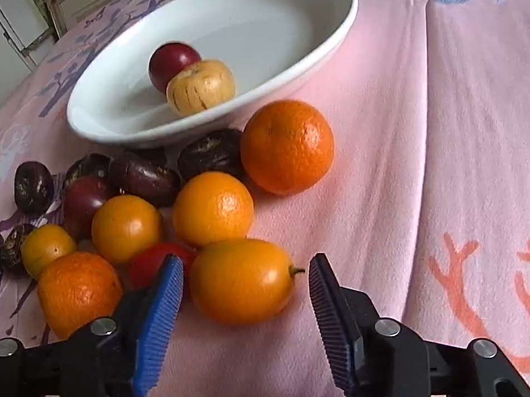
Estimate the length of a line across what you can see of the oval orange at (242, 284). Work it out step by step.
Real size: about 3.3 cm
Edge pixels: (241, 325), (245, 237)
Size in pixels = sqrt((245 - 241)^2 + (325 - 237)^2) = 88 px
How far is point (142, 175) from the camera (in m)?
0.173
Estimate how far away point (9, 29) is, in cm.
114.5
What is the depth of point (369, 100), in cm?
19.0
